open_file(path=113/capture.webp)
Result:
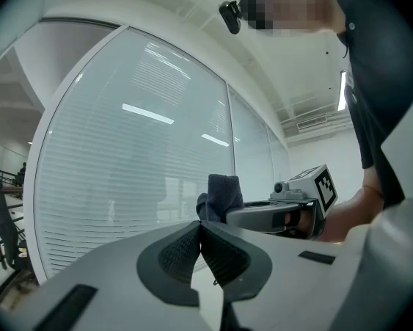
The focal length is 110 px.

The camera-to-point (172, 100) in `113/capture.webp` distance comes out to 56.8 centimetres.
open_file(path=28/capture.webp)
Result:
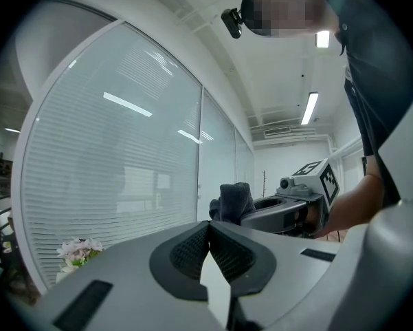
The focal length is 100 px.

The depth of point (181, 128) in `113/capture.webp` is 57.7 centimetres.
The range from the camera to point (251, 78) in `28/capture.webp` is 176.1 centimetres.
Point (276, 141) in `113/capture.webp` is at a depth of 198.6 centimetres.
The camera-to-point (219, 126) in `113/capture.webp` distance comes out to 79.9 centimetres.
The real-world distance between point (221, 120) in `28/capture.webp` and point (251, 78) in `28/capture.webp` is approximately 147.5 centimetres.
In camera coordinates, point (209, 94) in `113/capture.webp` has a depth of 80.1 centimetres.
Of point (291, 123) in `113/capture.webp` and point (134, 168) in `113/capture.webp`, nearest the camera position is point (134, 168) in `113/capture.webp`.
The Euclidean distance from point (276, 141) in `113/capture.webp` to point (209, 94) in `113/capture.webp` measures 181.2 centimetres.
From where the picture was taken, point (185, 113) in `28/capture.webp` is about 82.3 centimetres away.
